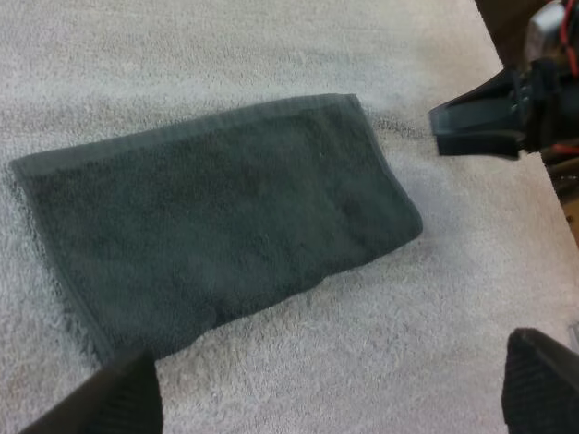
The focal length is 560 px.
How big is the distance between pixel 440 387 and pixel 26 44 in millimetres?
392

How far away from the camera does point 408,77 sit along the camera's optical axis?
58.5cm

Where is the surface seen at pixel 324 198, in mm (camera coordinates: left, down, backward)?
(-28, -15, -455)

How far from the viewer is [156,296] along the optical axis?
0.35 m

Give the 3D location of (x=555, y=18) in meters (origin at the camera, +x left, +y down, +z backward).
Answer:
(-0.214, -0.160, -0.456)

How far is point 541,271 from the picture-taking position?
1.936 ft

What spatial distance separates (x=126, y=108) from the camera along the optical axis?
39.0 centimetres

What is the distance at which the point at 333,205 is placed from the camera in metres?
0.46

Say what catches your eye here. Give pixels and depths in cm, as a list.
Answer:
- towel (211, 212): 39.5 cm

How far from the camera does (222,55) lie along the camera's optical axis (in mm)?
455

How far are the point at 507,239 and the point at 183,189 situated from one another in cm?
35.4

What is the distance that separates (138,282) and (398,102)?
32.8 centimetres

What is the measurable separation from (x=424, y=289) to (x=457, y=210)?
0.11 m

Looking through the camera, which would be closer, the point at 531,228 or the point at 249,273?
the point at 249,273

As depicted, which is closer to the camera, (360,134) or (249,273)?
(249,273)

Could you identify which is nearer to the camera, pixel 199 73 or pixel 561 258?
pixel 199 73

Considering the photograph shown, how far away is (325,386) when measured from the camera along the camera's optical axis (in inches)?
15.57

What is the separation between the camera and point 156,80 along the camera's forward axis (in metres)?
0.41
